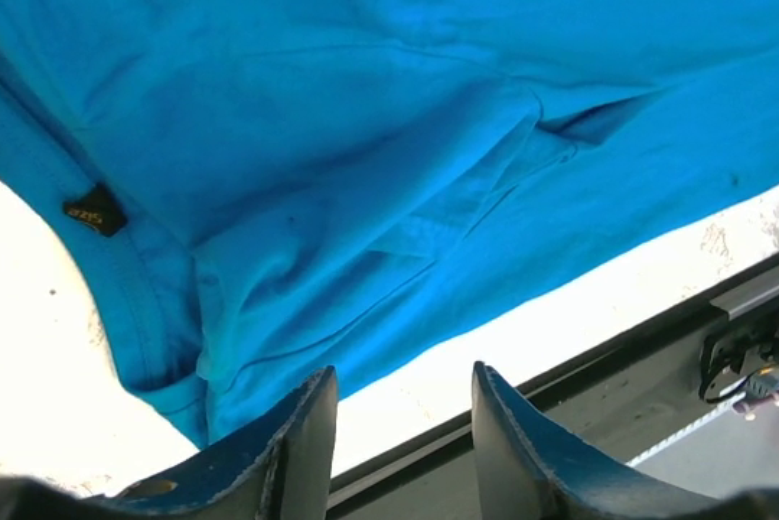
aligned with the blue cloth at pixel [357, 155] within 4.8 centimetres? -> Yes
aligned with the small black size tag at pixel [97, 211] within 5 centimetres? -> No
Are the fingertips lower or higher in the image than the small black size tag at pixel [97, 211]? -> The fingertips are lower in the image.
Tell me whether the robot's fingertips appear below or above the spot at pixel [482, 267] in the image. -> In the image, the robot's fingertips are below the spot at pixel [482, 267].
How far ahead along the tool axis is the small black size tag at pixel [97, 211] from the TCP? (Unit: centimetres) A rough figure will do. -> About 8 centimetres, forward only.
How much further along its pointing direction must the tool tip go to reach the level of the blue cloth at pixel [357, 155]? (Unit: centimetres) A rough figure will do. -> Around 12 centimetres forward.
